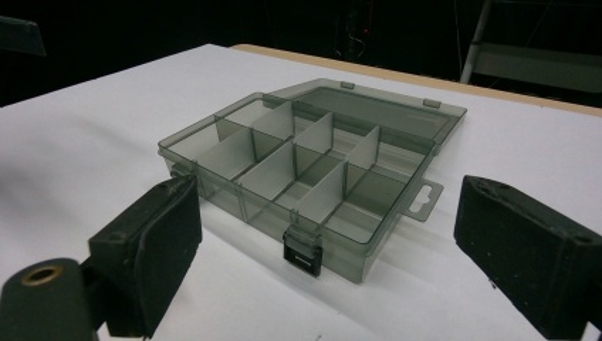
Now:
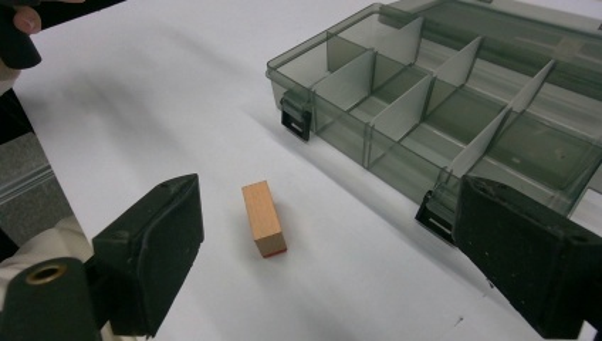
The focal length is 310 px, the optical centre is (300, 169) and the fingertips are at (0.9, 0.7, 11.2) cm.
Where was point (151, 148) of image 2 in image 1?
[45, 224]
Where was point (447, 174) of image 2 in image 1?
[295, 214]
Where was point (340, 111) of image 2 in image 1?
[216, 176]
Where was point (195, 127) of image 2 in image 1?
[94, 202]
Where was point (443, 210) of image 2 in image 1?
[301, 247]
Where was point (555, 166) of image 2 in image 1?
[386, 201]
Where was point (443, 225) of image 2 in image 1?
[306, 260]
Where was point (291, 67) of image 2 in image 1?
[182, 145]
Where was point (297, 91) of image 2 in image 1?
[183, 164]
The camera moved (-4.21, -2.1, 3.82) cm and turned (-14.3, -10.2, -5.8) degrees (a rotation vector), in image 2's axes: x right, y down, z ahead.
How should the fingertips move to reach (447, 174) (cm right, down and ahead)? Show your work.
In image 1: (295, 214)
Lens distortion: small
Without the rotation = (295, 214) rotated by (14.3, 10.2, 5.8) degrees = (350, 138)
Parallax in x = 350 - 447 = -97 px
Pixels from centre = 350 - 300 = 50 px
Depth = (focal length * move right - pixels from centre * move ahead) / parallax = (310 * (-4.21) - 50 * 3.82) / (-97) = (-1305.1 - 191) / (-97) = -1496.1 / (-97) = 15.4 cm
Right of the camera = (x - centre x) * depth / focal length = (447 - 300) * 15.4 / 310 = 7.3 cm
Down from the camera = (y - centre y) * depth / focal length = (174 - 169) * 15.4 / 310 = 0.2 cm
Offset = (right, down, depth) - fingertips = (7.3, 0.2, 15.4) - (0.9, 0.7, 11.2) = (6.4, -0.5, 4.2) cm
Is that point where the fingertips would close? no
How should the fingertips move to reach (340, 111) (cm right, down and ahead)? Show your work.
In image 1: (216, 176)
Lens distortion: small
Without the rotation = (216, 176) rotated by (14.3, 10.2, 5.8) degrees = (275, 93)
Parallax in x = 275 - 340 = -65 px
Pixels from centre = 275 - 300 = -25 px
Depth = (focal length * move right - pixels from centre * move ahead) / parallax = (310 * (-4.21) - (-25) * 3.82) / (-65) = (-1305.1 - (-95.5)) / (-65) = -1209.6 / (-65) = 18.6 cm
Right of the camera = (x - centre x) * depth / focal length = (340 - 300) * 18.6 / 310 = 2.4 cm
Down from the camera = (y - centre y) * depth / focal length = (111 - 169) * 18.6 / 310 = -3.5 cm
Offset = (right, down, depth) - fingertips = (2.4, -3.5, 18.6) - (0.9, 0.7, 11.2) = (1.5, -4.2, 7.4) cm
Is that point where the fingertips would close? no
